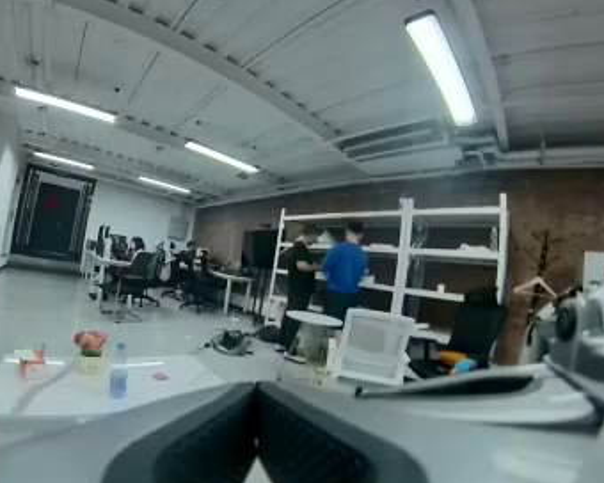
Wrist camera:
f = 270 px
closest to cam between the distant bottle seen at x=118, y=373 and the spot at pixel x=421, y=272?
The distant bottle seen at x=118, y=373, I think.
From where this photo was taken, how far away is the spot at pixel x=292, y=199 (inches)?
About 201.2 in from the camera.
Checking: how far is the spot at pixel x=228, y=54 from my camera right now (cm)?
It's roughly 211.5 cm from the lens.
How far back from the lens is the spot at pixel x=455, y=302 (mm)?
It's 2976 mm away.
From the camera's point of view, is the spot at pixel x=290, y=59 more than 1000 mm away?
yes
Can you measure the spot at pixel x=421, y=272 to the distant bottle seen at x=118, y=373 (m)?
Roughly 3.280 m.
